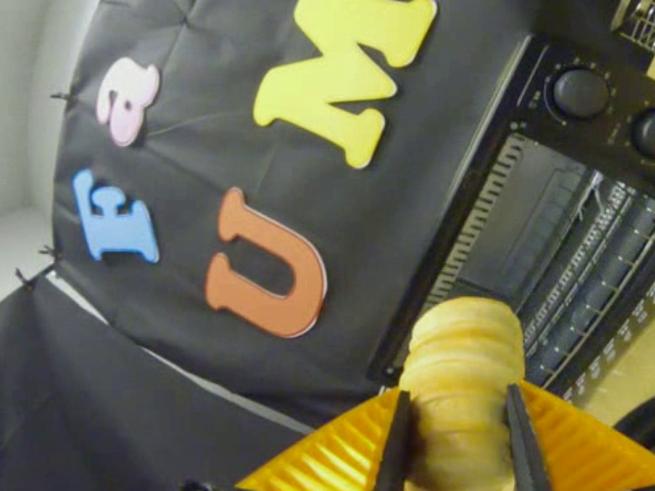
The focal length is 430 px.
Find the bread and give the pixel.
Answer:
(460, 395)

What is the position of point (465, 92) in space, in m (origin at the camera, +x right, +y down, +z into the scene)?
(0.208, -0.282, 0.623)

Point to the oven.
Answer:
[589, 198]

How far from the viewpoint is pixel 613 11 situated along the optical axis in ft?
1.526

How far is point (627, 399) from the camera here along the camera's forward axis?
250mm

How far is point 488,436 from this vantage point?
0.376 feet

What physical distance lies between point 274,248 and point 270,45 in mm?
483

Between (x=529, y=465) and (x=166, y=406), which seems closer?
(x=529, y=465)

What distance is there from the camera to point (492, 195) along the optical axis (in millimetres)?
274

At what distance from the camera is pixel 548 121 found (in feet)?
0.758

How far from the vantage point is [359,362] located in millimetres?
890

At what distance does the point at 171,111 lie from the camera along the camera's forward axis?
0.969m

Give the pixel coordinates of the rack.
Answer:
[589, 263]

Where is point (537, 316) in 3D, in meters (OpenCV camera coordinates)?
(0.205, 0.085, 0.390)

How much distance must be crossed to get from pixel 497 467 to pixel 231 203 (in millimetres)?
889

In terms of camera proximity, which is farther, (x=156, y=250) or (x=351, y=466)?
(x=156, y=250)

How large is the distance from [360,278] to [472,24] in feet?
1.837

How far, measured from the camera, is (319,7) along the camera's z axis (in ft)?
2.412

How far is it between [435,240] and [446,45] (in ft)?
1.649

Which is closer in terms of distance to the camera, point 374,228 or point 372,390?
point 374,228
